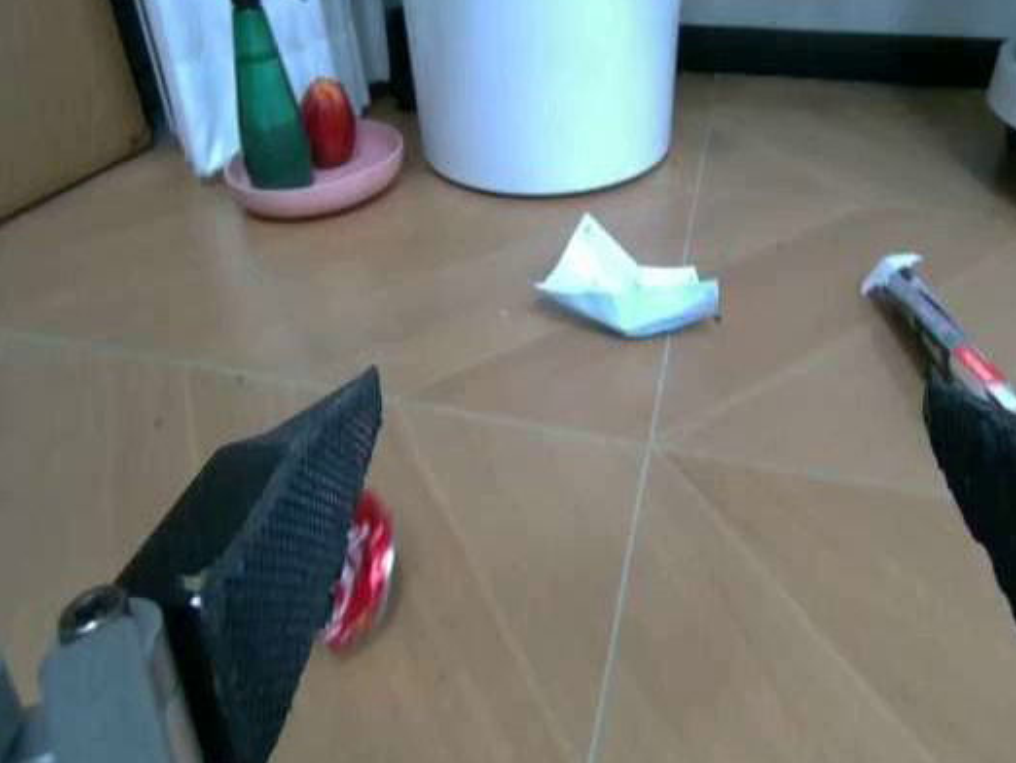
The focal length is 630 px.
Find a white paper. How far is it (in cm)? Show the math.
Pixel: (596, 281)
Opposite edges: (563, 254), (694, 320)
Size in pixels = √((694 - 563)² + (320 - 254)²) = 147 px
True size ≈ 13.4 cm
Depth = focal length · true size / size in pixels = 630 · 13.4 / 147 = 57.4 cm
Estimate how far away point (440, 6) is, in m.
0.710
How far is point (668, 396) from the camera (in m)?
0.520
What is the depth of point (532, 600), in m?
0.386
